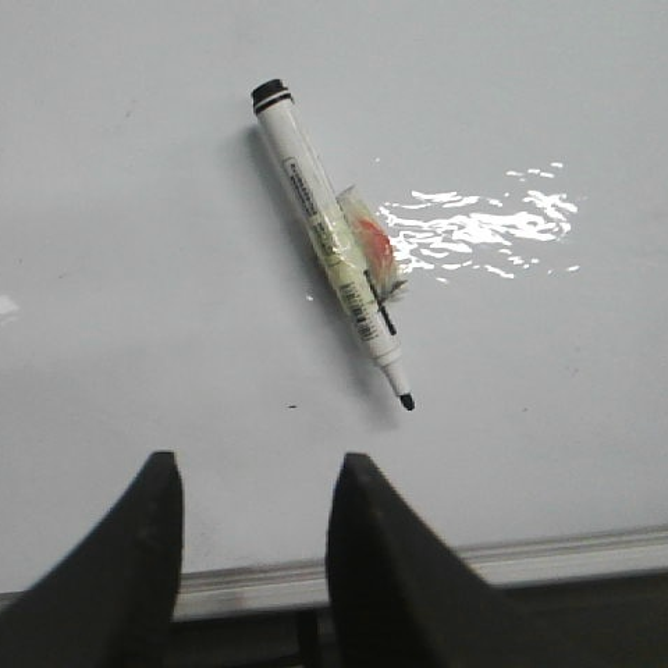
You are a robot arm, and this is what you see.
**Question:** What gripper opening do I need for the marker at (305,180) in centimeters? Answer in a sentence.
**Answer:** The marker at (305,180) has a width of 1.5cm.

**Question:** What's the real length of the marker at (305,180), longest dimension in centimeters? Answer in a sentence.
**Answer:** From one end to the other, the marker at (305,180) is roughly 13.5cm.

